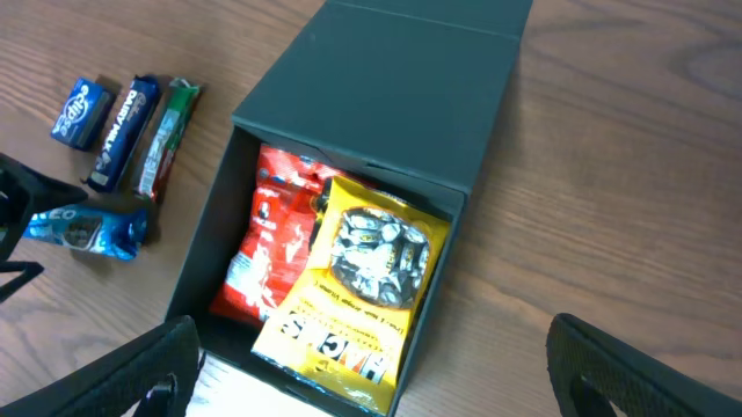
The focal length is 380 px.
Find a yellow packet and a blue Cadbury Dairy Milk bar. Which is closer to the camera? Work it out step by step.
Yellow packet: at (336, 329), depth ≈ 28.7 cm
Blue Cadbury Dairy Milk bar: at (143, 97), depth ≈ 40.7 cm
Compare the depths: 28.7 < 40.7
Closer: yellow packet
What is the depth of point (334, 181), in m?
0.310
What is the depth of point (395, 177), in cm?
28.6
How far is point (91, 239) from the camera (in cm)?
36.6
